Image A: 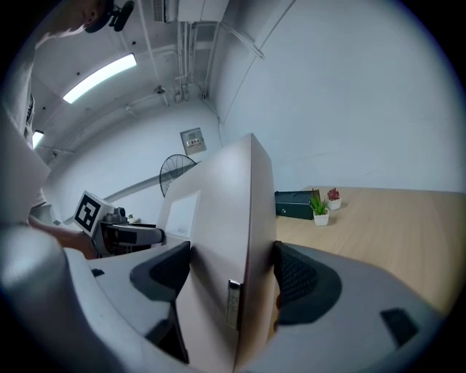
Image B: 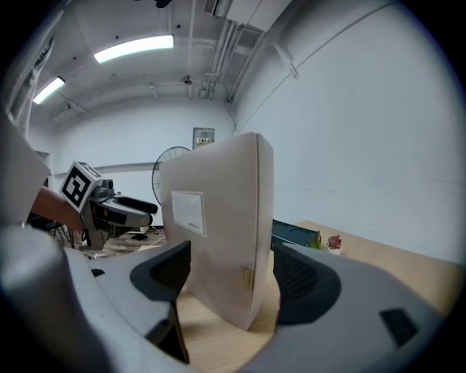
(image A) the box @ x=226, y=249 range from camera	0.072 meters
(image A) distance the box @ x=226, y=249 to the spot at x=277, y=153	1.179 meters
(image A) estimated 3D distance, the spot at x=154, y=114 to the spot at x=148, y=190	1.663 meters
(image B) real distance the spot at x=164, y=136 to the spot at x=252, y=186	2.484 meters
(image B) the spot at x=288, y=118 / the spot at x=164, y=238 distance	2.514 meters
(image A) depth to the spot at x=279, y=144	1.012 meters
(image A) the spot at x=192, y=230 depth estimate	0.103 meters
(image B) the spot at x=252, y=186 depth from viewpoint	0.099 meters
